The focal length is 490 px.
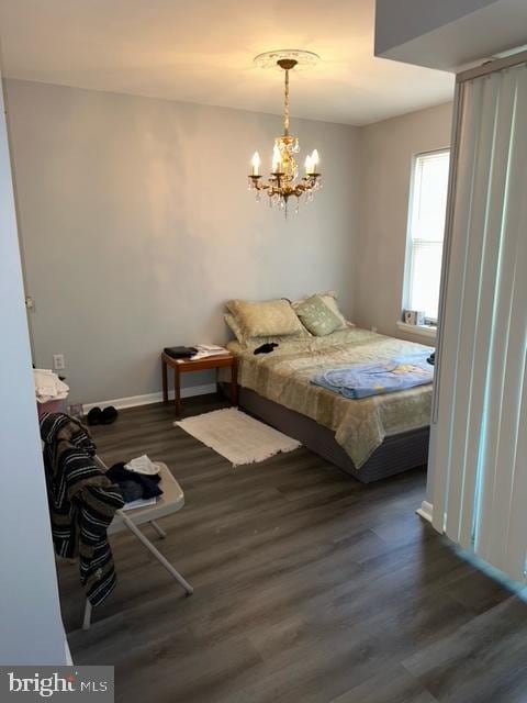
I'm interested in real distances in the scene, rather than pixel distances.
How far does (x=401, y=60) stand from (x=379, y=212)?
10.3ft

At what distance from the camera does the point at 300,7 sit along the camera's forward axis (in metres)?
2.44

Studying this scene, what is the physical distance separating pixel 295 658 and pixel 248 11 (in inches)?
116

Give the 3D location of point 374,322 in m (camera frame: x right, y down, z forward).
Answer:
(1.22, -0.32, 5.38)

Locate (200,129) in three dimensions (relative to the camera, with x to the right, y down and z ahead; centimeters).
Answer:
(-56, -196, 431)

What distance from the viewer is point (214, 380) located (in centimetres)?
484

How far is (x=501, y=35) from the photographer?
5.97ft

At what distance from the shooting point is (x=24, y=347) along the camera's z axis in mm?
1353

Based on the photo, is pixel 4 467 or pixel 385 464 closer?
pixel 4 467

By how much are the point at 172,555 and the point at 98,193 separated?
9.63ft

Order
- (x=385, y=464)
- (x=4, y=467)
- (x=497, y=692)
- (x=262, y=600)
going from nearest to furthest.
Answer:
(x=4, y=467), (x=497, y=692), (x=262, y=600), (x=385, y=464)

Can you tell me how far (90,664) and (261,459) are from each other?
1.78 metres

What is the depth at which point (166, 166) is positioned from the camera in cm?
423

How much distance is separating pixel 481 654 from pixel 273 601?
2.69 ft

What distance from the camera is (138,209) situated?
4.18 meters

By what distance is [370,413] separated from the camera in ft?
9.98

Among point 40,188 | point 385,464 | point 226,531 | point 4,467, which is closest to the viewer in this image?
point 4,467

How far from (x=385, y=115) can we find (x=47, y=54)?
3069 mm

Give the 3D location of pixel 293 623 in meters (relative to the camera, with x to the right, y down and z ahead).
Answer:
(0.12, 1.10, 1.98)

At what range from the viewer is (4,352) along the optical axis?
4.35ft

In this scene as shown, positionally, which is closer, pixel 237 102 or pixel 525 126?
pixel 525 126

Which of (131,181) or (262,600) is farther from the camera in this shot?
(131,181)

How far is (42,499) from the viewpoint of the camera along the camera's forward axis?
1477 millimetres
